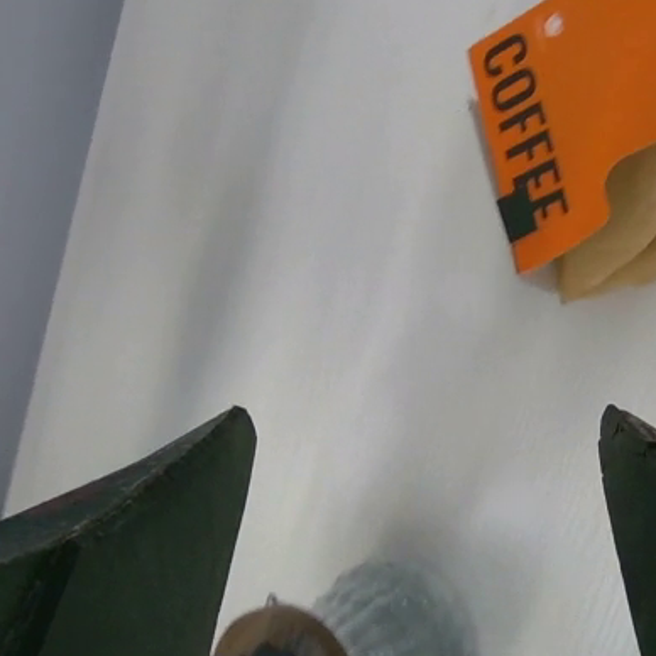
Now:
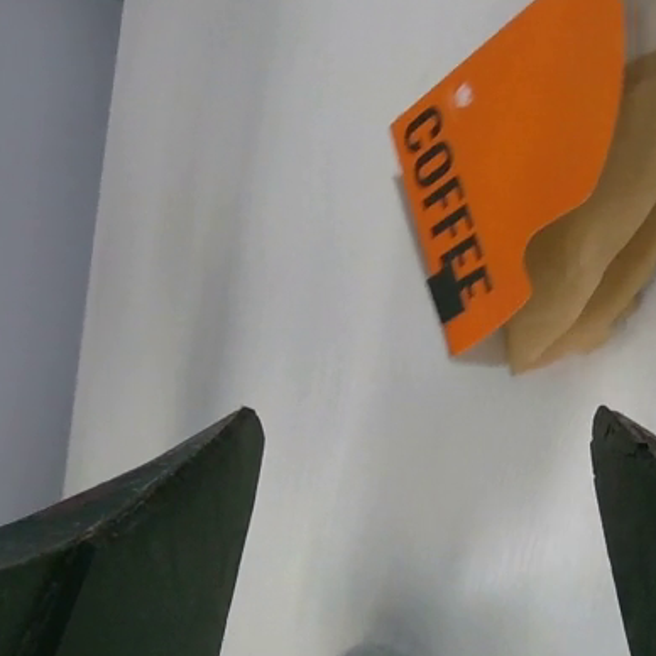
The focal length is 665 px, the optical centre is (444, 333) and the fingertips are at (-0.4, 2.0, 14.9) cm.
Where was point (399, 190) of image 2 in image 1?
[473, 112]
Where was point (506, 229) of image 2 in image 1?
[589, 155]
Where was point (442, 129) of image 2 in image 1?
[526, 56]
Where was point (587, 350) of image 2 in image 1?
[640, 284]
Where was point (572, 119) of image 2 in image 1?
out of view
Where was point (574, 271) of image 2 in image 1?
[644, 205]
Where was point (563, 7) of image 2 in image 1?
out of view
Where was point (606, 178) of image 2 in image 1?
out of view
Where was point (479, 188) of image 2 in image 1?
[562, 115]
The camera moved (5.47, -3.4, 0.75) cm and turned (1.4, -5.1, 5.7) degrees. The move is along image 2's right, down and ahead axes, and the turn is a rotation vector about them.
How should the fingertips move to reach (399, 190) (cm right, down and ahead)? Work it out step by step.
In image 1: (473, 112)
Lens distortion: small
With the camera's turn undone = (473, 112) rotated by (-1.4, 5.1, -5.7) degrees = (511, 124)
Shift in x = 511 - 399 = 112 px
Pixels from centre = 511 - 444 = 67 px
Depth = (focal length · move right - pixels from centre · move ahead) / shift = (665 · 5.47 - 67 · 0.75) / 112 = (3637.55 - 50.25) / 112 = 3587.3 / 112 = 32.0 cm
Right of the camera = (x - centre x) · depth / focal length = (399 - 444) · 32.0 / 665 = -2.2 cm
Down from the camera = (y - centre y) · depth / focal length = (190 - 333) · 32.0 / 665 = -6.9 cm
Offset = (right, down, depth) - fingertips = (-2.2, -6.9, 32.0) - (-0.4, 2.0, 14.9) = (-1.8, -8.9, 17.1) cm
Is that point where the fingertips would close? no
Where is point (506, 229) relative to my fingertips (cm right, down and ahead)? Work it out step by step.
In image 1: (589, 155)
Lens distortion: small
With the camera's turn undone = (589, 155) rotated by (-1.4, 5.1, -5.7) degrees = (633, 152)
Shift in x = 633 - 506 = 127 px
Pixels from centre = 633 - 444 = 189 px
Depth = (focal length · move right - pixels from centre · move ahead) / shift = (665 · 5.47 - 189 · 0.75) / 127 = (3637.55 - 141.75) / 127 = 3495.8 / 127 = 27.5 cm
Right of the camera = (x - centre x) · depth / focal length = (506 - 444) · 27.5 / 665 = 2.6 cm
Down from the camera = (y - centre y) · depth / focal length = (229 - 333) · 27.5 / 665 = -4.3 cm
Offset = (right, down, depth) - fingertips = (2.6, -4.3, 27.5) - (-0.4, 2.0, 14.9) = (3.0, -6.3, 12.6) cm
Is that point where the fingertips would close? no
